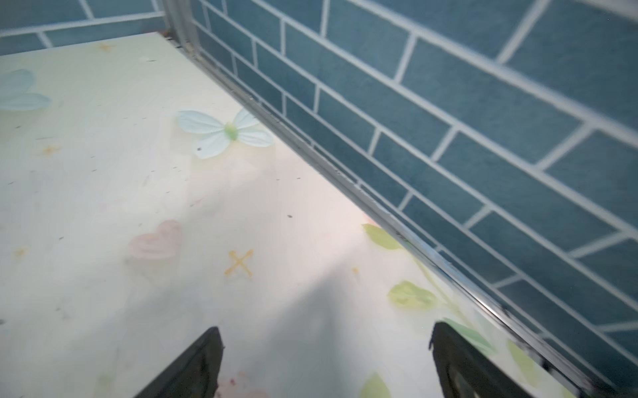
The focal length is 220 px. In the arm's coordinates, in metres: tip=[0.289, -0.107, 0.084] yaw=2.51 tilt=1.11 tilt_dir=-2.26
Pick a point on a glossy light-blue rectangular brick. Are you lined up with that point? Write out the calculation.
Glossy light-blue rectangular brick: pixel (561, 221)
Going straight down, the gripper lands at: (306, 351)
Error right in the picture ≈ 0.188 m
Error up in the picture ≈ 0.079 m
Picture right, in the arm's axes = (cos(yaw), sin(yaw)) = (cos(2.51), sin(2.51)) = (-0.807, 0.590)
Picture up, in the arm's axes = (-sin(yaw), cos(yaw)) = (-0.590, -0.807)
Move = error right * picture right + error up * picture up = 0.188 * (-0.807, 0.590) + 0.079 * (-0.590, -0.807) = (-0.198, 0.047) m
Target = tip + move = (0.289, -0.107) + (-0.198, 0.047) = (0.091, -0.060) m
Distance to move = sqrt((-0.198)^2 + 0.047^2) = 0.204 m
Lined up (within 0.02 m)? 0.204 >= 0.02, so no
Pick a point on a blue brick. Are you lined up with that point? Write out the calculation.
Blue brick: pixel (375, 98)
Going straight down, the gripper lands at: (306, 351)
Error right in the picture ≈ 0.054 m
Error up in the picture ≈ 0.198 m
Picture right, in the arm's axes = (cos(yaw), sin(yaw)) = (cos(2.51), sin(2.51)) = (-0.807, 0.590)
Picture up, in the arm's axes = (-sin(yaw), cos(yaw)) = (-0.590, -0.807)
Move = error right * picture right + error up * picture up = 0.054 * (-0.807, 0.590) + 0.198 * (-0.590, -0.807) = (-0.160, -0.128) m
Target = tip + move = (0.289, -0.107) + (-0.160, -0.128) = (0.129, -0.235) m
Distance to move = sqrt((-0.160)^2 + (-0.128)^2) = 0.205 m
Lined up (within 0.02 m)? 0.205 >= 0.02, so no
